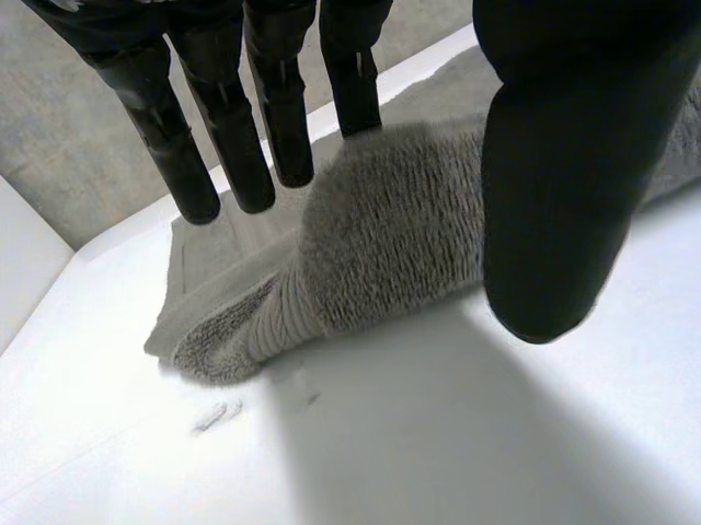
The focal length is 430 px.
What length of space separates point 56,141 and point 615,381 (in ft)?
2.446

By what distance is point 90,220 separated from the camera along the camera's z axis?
2.244 feet

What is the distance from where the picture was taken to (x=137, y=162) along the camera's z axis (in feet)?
2.188

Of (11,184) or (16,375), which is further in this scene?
(11,184)

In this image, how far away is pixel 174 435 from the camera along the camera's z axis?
20.8cm

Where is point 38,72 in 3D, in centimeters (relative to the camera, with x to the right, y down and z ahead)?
(-43.0, -26.7, 58.6)

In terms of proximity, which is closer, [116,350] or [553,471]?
[553,471]

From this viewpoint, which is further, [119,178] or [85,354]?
[119,178]

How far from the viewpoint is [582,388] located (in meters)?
0.142

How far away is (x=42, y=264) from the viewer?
1.926 feet

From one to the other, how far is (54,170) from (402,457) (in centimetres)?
70.9

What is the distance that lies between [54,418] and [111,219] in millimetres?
491

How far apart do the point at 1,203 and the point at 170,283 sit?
0.399 meters

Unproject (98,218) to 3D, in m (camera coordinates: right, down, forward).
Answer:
(-0.407, -0.077, 0.685)

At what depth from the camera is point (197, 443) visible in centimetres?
19.7

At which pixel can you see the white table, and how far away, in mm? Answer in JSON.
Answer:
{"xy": [460, 438], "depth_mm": 146}

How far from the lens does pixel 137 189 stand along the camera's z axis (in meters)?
0.684

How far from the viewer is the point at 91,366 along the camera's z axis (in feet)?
1.017

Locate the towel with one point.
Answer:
[385,230]
